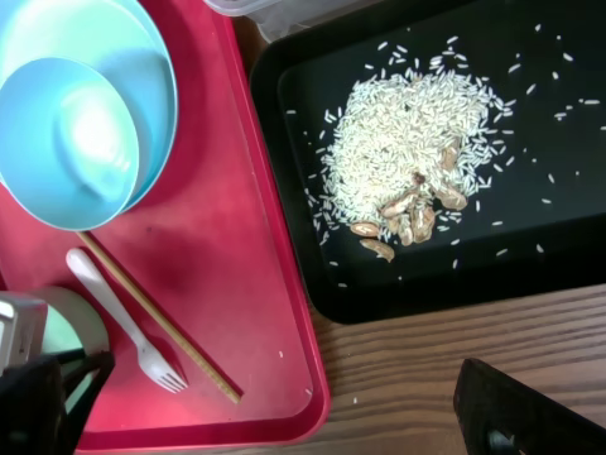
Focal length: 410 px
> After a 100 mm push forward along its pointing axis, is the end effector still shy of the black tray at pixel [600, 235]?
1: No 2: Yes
2
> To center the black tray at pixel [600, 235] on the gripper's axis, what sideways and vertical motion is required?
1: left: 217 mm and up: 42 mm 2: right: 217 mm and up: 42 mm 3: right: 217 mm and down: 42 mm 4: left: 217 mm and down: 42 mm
3
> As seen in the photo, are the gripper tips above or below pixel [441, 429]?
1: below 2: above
2
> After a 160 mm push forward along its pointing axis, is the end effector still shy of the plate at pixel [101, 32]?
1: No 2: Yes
2
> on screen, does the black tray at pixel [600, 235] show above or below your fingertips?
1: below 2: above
2
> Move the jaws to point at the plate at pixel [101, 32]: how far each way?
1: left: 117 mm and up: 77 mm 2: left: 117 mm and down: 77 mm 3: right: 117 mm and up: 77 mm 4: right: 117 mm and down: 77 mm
1
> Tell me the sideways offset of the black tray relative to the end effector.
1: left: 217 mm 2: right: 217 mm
2
